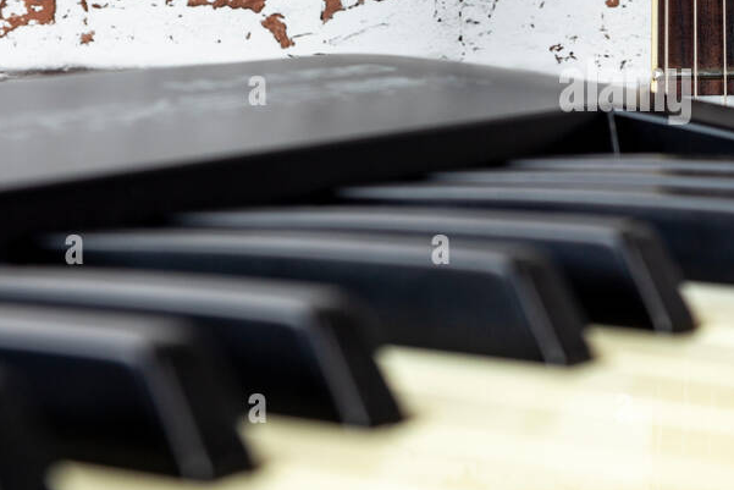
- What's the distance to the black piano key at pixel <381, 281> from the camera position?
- Depth: 0.36 metres.
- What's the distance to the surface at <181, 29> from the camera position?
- Depth: 0.69 metres.
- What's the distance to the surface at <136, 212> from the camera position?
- Depth: 0.39 metres.
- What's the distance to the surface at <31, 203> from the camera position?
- Depth: 0.37 metres.
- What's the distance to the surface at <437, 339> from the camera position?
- Depth: 0.35 metres.
